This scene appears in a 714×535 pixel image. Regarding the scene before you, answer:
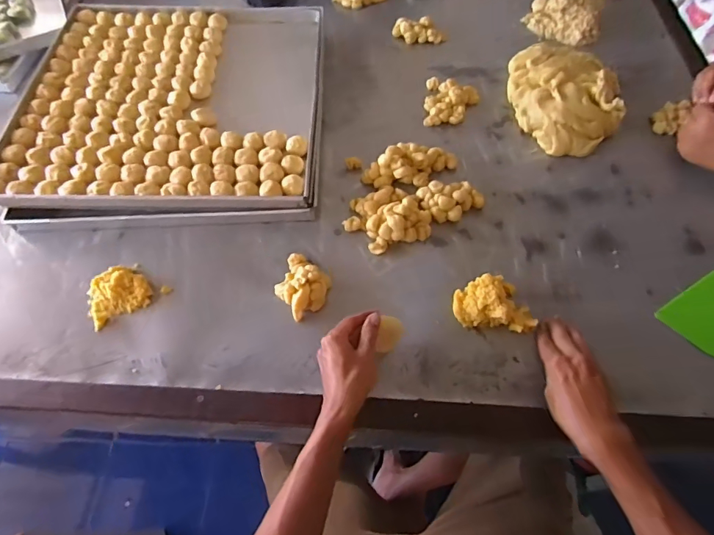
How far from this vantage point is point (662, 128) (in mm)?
746

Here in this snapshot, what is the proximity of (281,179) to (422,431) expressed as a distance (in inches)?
17.12

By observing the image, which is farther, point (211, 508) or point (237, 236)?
point (211, 508)

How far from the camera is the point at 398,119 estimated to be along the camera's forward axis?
2.633 ft

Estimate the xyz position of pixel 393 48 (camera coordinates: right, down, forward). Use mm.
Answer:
(79, -476, 938)

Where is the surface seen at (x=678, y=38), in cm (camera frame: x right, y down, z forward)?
(65.4, -46.6, 87.7)

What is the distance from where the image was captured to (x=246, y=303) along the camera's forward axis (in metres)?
0.63

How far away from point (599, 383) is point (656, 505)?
11.9 cm

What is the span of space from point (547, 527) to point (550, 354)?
0.25 metres

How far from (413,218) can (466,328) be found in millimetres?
180

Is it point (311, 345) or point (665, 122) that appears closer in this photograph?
point (311, 345)

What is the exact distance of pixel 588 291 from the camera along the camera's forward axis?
1.992 ft

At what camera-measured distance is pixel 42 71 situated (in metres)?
0.80

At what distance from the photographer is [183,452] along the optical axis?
1224mm

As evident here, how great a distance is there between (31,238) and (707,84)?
44.37 inches

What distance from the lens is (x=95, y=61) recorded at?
824 millimetres

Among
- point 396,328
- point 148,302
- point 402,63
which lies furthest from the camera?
point 402,63

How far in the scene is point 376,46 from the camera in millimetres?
946

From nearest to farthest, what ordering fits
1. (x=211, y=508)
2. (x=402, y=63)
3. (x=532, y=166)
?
1. (x=532, y=166)
2. (x=402, y=63)
3. (x=211, y=508)

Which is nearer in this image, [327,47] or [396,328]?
[396,328]

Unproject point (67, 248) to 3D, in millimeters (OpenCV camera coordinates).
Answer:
(-465, -31, 694)

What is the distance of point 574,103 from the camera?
0.73 meters

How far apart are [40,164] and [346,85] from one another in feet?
1.85
